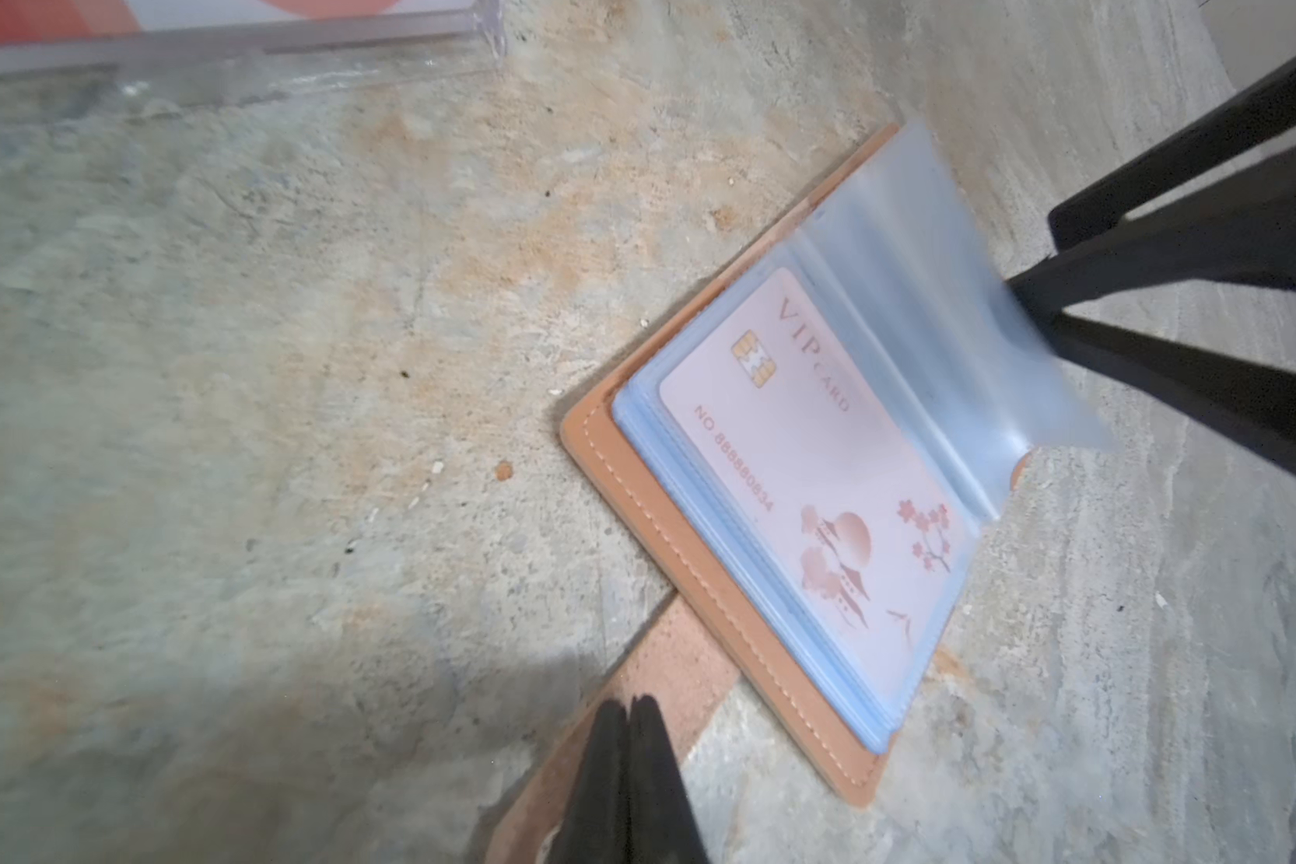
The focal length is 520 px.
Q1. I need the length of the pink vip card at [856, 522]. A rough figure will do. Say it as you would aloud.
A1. Three inches.

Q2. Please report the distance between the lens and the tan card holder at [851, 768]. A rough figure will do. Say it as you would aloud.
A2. Four inches.

